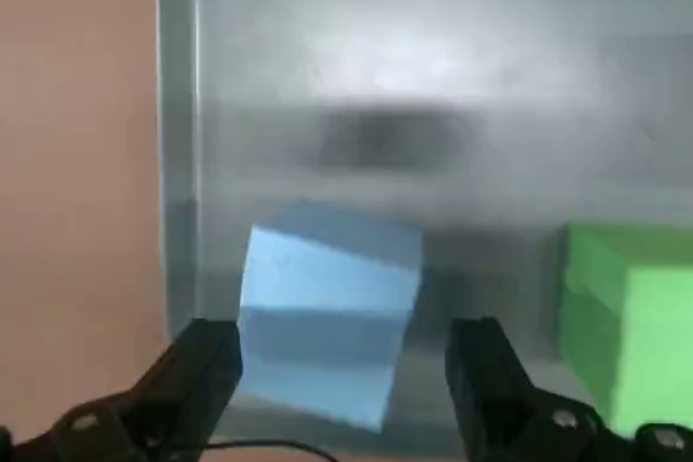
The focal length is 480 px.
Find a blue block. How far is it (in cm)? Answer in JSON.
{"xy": [331, 272], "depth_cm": 15.9}
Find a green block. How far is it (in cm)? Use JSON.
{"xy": [667, 339], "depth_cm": 16.5}
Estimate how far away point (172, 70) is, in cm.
21.5
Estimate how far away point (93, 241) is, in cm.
23.4
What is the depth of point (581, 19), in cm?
20.7
